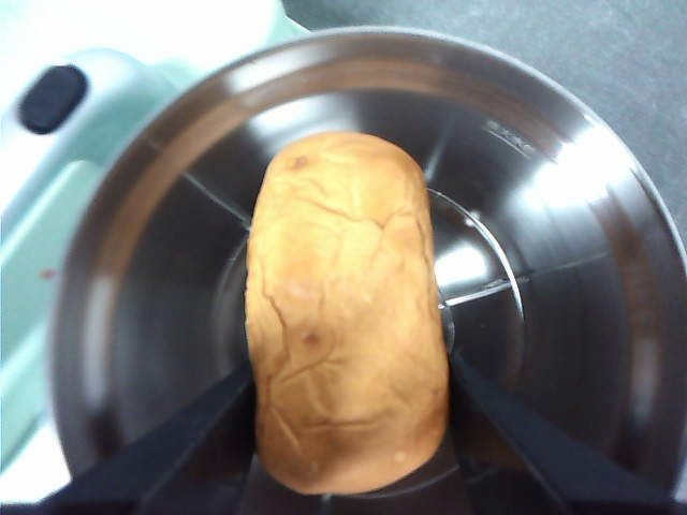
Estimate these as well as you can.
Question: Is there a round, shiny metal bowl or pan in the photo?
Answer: Yes, a round, shiny metal vessel fills much of the view.

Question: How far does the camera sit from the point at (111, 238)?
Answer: roughly 0.127 meters

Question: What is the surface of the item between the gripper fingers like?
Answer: Its surface has wrinkle-like creases and a few small darker spots.

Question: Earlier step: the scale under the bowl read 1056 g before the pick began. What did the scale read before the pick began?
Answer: The scale read 1056 g.

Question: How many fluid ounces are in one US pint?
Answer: One US pint is 16 US fluid ounces.

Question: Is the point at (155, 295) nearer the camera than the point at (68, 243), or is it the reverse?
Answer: the point at (68, 243)

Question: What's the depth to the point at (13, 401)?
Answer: roughly 0.178 meters

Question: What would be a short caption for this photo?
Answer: Gripper holding a golden-brown item above a metal bowl

